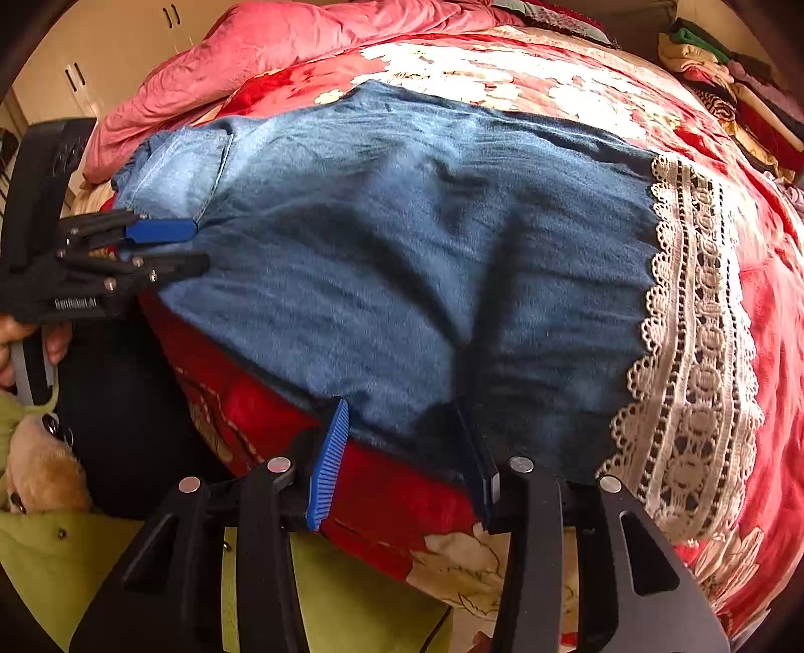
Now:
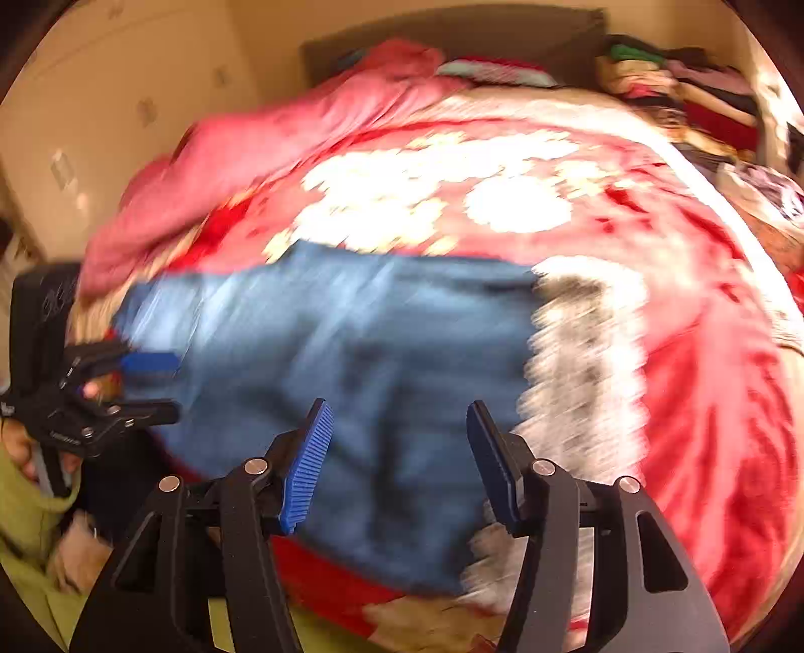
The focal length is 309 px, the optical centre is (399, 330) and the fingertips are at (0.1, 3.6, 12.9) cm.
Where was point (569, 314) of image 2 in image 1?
[681, 198]
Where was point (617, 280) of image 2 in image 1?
[717, 187]
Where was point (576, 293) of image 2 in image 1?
[684, 183]
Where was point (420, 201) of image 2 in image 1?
[496, 83]
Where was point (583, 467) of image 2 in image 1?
[715, 345]
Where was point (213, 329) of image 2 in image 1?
[245, 165]
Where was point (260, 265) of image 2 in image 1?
[310, 107]
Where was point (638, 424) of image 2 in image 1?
[746, 323]
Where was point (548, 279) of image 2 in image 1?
[667, 159]
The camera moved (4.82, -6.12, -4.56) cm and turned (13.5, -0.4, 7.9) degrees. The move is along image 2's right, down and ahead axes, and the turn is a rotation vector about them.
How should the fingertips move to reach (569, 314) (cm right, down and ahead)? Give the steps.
In image 1: (681, 198)
Lens distortion: too large to triangulate
Depth by eye ≈ 17.5 cm
Right of the camera ≈ 10.8 cm
Down from the camera ≈ -1.1 cm
From the fingertips = (right, down, depth) - fingertips = (10.8, -1.1, 17.5) - (0.1, 3.6, 12.9) = (10.7, -4.7, 4.6) cm
Between the fingers? no
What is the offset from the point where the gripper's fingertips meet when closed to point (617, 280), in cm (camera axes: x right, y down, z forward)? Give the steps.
In image 1: (717, 187)
Lens distortion: too large to triangulate
Depth by eye ≈ 16.4 cm
Right of the camera ≈ 14.3 cm
Down from the camera ≈ -3.3 cm
From the fingertips = (right, down, depth) - fingertips = (14.3, -3.3, 16.4) - (0.1, 3.6, 12.9) = (14.2, -6.9, 3.5) cm
Between the fingers? no
